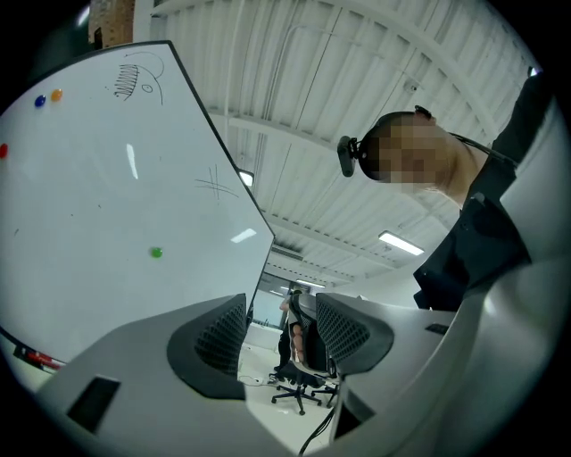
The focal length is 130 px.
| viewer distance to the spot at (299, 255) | 3.66 m |
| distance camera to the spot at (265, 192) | 2.25 m |
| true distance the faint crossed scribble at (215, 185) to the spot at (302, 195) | 1.75 m |
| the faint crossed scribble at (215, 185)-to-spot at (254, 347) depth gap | 2.78 m |
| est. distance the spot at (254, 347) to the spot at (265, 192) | 4.45 m |
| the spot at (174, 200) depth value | 0.33 m |
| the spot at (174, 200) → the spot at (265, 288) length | 4.17 m |
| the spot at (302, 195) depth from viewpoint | 2.10 m |
